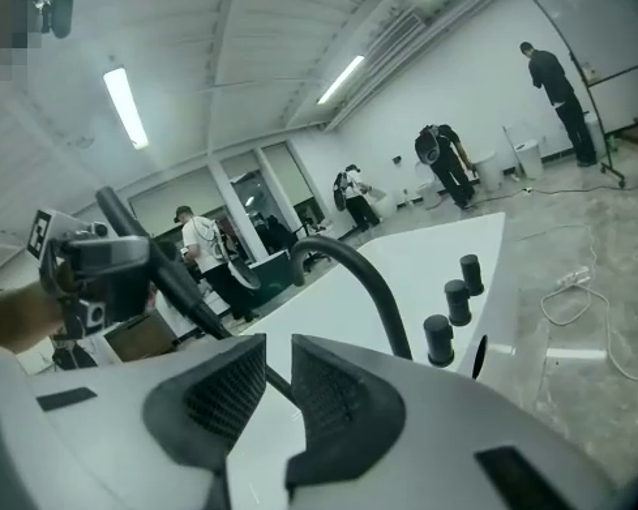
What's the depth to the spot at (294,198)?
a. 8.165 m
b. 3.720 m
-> b
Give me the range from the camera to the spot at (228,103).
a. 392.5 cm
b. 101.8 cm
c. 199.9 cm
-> c
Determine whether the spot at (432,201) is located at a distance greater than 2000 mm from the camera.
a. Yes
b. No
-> a
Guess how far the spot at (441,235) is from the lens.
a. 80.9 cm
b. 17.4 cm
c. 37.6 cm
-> a
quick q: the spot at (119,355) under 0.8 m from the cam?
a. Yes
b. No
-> b
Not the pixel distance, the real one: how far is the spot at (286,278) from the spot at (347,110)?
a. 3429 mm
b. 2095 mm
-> a
